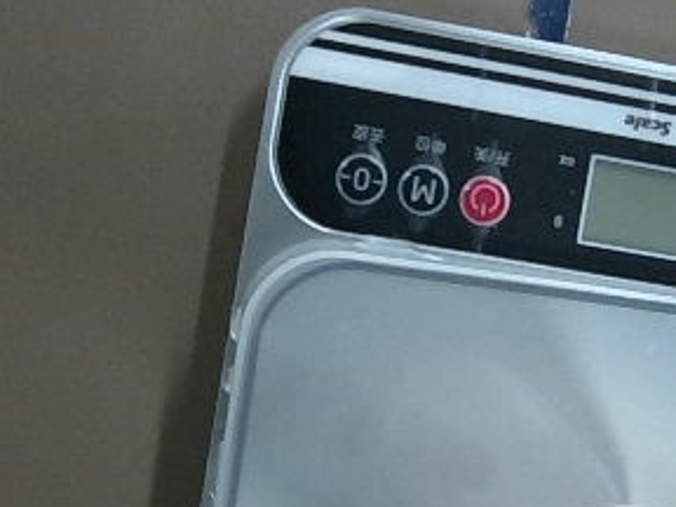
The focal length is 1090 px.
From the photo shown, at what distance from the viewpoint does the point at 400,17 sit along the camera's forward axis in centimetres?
25.1

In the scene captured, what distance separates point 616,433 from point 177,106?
0.129 m

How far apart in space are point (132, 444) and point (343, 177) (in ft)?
0.278

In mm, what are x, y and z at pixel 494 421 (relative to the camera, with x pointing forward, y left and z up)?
(240, -35, -37)

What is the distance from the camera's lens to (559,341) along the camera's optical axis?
0.787 feet

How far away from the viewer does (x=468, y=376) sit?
0.785 ft

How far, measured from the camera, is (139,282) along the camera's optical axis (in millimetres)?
270

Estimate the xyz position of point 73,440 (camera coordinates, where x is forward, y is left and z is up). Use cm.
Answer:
(27.1, 6.4, -4.5)

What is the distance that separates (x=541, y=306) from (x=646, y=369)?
0.093ft

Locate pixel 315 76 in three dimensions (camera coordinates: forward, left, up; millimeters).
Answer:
(250, 5, 41)

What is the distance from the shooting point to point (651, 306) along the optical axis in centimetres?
24.0

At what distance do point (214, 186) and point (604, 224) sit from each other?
9.5cm

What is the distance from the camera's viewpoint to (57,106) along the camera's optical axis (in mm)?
267

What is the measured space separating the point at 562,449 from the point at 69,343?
0.394 feet

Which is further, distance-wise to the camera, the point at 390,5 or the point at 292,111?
the point at 390,5

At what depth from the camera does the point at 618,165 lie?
0.254 m

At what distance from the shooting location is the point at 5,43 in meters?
0.265

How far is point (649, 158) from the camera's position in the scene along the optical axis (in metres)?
0.254

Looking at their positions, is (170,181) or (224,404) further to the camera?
(170,181)

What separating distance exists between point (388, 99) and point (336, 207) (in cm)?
2.8
